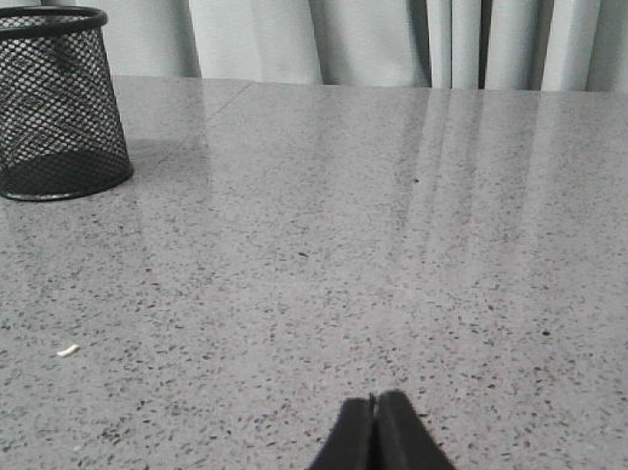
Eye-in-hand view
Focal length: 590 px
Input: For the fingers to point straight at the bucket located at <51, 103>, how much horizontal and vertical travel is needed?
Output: Left: 18.1 cm, up: 4.4 cm
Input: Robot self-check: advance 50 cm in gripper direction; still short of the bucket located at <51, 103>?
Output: No
